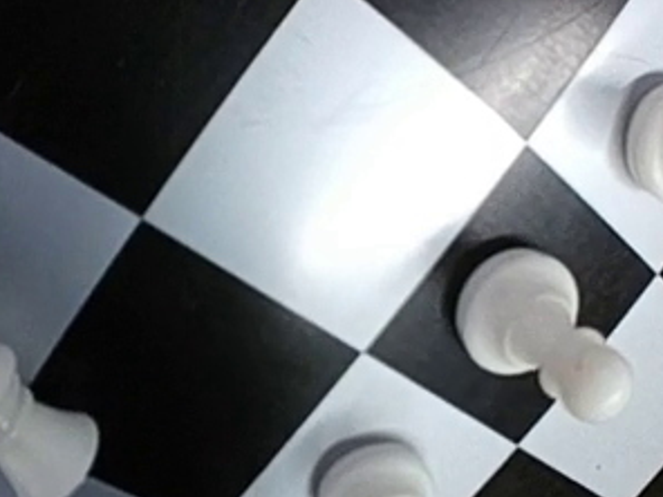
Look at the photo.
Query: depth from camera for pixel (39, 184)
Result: 2.9 inches
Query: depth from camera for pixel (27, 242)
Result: 3.0 inches
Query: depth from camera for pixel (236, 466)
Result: 3.7 inches
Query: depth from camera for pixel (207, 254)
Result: 3.2 inches
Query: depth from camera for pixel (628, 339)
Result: 4.2 inches
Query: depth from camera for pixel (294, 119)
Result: 3.1 inches
